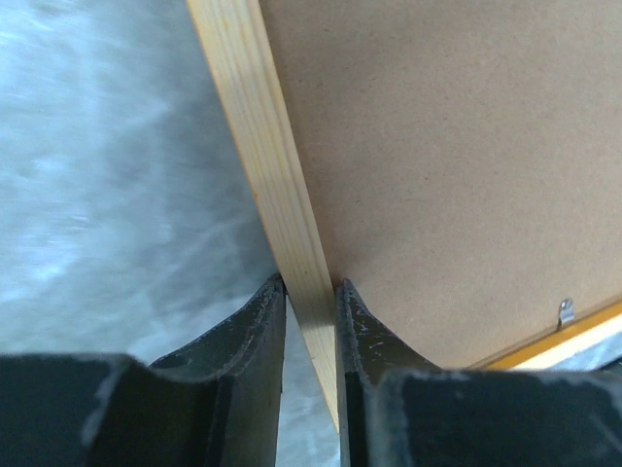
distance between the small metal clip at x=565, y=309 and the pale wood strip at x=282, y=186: 18.5 cm
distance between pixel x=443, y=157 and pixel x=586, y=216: 9.4 cm
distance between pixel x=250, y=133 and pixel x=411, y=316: 11.2 cm
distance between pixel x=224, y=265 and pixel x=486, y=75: 11.1 cm
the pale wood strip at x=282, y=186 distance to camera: 13.1 cm
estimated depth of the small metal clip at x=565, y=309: 22.4 cm
